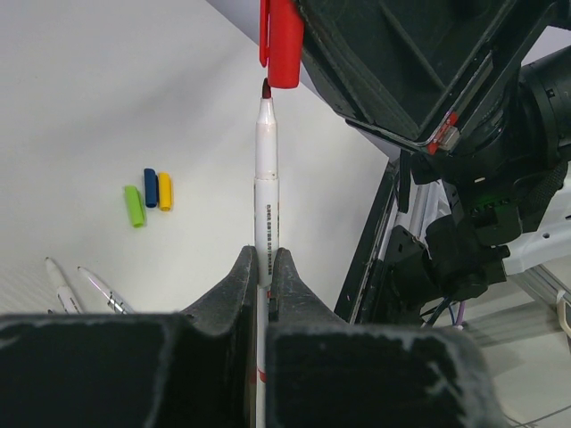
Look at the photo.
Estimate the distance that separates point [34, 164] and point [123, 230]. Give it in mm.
About 98 mm
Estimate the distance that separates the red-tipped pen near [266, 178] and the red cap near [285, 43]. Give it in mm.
About 46 mm
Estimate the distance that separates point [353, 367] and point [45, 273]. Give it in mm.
About 315 mm
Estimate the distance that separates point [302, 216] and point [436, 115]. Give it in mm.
About 312 mm
